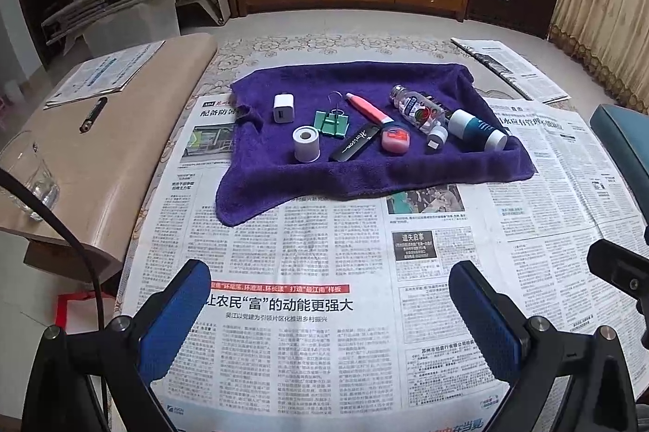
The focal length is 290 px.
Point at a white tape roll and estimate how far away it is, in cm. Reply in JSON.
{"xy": [307, 144], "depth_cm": 30.5}
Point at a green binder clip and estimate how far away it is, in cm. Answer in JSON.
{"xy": [331, 124], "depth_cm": 35.0}
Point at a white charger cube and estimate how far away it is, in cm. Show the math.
Position in the image: (284, 108)
Opposite edges: (282, 93), (284, 123)
Size in the image = sqrt((284 - 282)**2 + (123 - 93)**2) = 30 px
Real size ~ 4.0 cm
Distance = focal length * real size / size in the image = 290 * 4.0 / 30 = 38.7 cm
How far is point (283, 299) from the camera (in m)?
0.23
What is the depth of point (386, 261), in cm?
25.4
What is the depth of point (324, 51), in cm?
51.7
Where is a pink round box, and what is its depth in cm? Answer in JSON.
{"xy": [395, 140], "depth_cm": 32.4}
